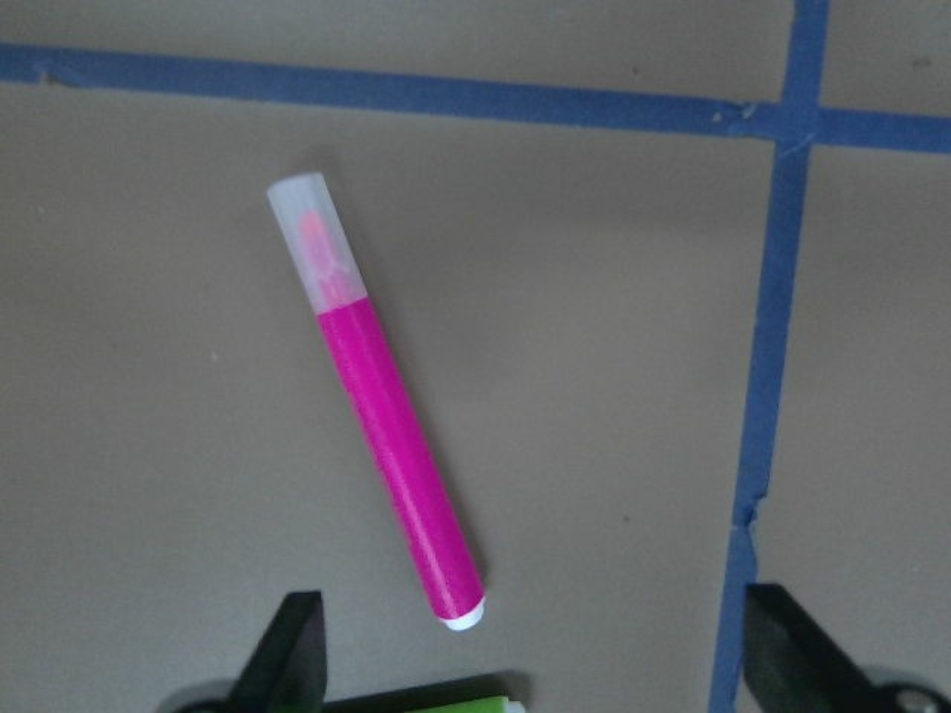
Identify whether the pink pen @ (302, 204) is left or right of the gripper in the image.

left

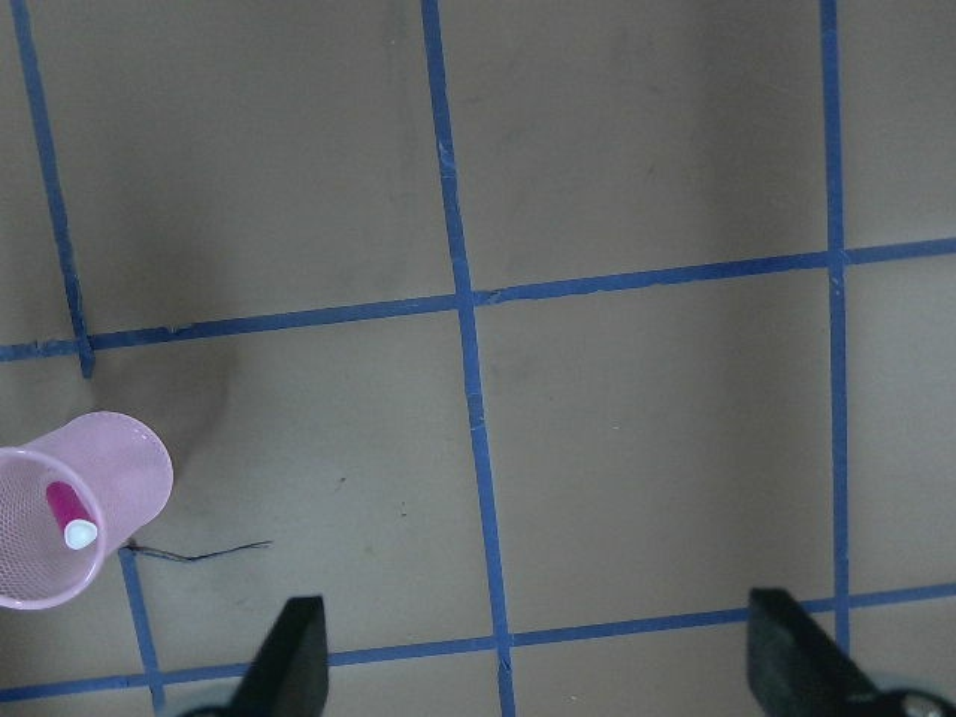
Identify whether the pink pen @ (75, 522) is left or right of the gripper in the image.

left

